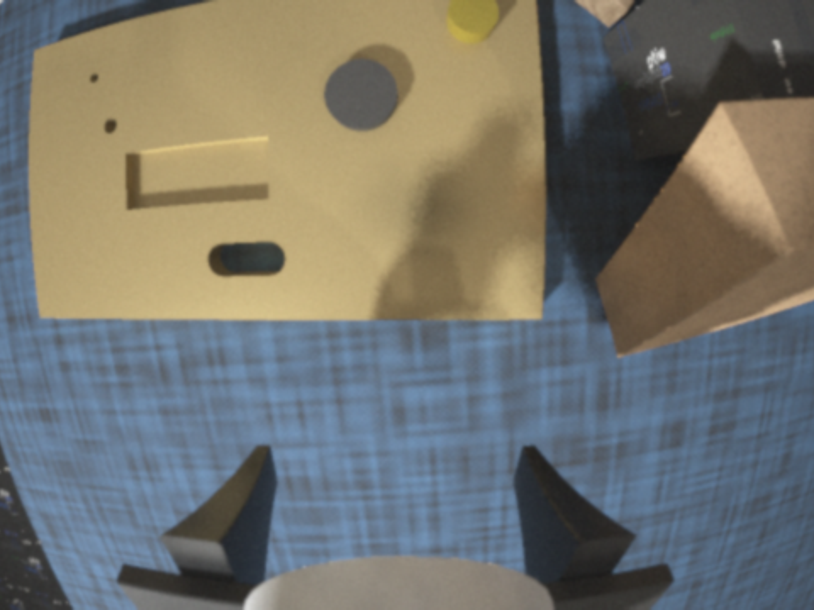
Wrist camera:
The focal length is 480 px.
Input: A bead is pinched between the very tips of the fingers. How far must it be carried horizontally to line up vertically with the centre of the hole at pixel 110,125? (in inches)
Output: 6.0
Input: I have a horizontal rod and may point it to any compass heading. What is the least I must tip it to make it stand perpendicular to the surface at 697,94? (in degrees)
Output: 0
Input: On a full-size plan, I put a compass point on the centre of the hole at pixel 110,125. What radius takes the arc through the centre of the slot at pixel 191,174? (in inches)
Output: 1.6
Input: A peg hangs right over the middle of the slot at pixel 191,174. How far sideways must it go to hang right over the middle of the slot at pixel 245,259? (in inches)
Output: 1.4
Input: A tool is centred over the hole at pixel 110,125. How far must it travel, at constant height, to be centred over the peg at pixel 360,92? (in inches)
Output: 3.7
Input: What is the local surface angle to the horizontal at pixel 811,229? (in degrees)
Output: 27
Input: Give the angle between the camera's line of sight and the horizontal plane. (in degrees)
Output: 79
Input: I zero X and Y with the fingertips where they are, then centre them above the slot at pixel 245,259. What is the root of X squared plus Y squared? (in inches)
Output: 3.0
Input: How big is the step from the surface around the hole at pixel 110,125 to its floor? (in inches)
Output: 0.3
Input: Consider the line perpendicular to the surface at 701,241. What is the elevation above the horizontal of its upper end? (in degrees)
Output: 0
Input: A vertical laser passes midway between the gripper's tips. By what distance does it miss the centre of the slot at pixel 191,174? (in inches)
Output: 4.4
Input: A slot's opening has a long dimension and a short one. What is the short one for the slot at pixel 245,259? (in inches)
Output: 0.5
